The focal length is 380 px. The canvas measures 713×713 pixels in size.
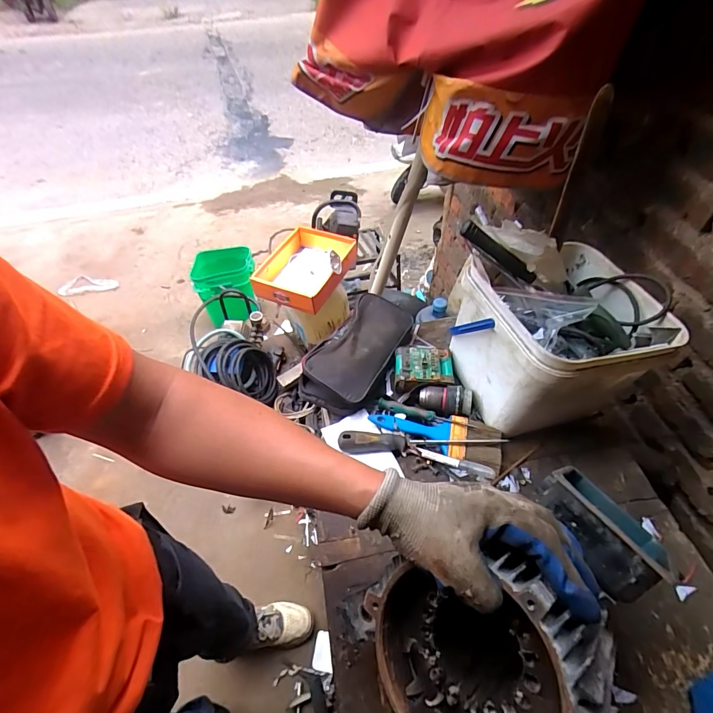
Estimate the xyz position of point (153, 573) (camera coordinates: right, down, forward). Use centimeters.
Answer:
(-19.8, 21.1, 37.4)

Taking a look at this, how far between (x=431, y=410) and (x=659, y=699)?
376 millimetres

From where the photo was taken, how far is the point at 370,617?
0.350 metres

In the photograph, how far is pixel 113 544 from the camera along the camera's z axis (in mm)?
369

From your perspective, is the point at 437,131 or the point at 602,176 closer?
the point at 437,131

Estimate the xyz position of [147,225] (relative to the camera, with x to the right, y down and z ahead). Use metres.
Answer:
(-1.217, -0.762, 2.235)

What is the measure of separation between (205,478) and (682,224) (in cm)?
68.4

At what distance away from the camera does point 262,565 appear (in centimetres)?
113.8

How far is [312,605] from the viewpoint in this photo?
1075mm

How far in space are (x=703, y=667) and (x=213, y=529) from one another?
1.146 m

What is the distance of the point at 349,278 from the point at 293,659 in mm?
1741

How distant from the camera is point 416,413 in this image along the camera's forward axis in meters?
0.575

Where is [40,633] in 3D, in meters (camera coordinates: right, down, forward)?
(-0.197, 0.172, 0.239)

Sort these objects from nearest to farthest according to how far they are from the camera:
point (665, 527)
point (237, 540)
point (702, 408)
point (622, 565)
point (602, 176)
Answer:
point (622, 565) → point (665, 527) → point (702, 408) → point (602, 176) → point (237, 540)

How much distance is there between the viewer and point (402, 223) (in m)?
0.761

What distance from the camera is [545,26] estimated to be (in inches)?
13.95

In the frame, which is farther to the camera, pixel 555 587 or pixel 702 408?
pixel 702 408

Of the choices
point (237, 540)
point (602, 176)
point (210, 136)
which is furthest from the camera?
point (210, 136)

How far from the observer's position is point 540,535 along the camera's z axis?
0.257 meters

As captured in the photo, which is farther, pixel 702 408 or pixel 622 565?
pixel 702 408

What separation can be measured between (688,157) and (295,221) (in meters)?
2.245

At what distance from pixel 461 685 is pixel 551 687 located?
0.068m

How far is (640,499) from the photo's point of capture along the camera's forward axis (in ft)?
1.617
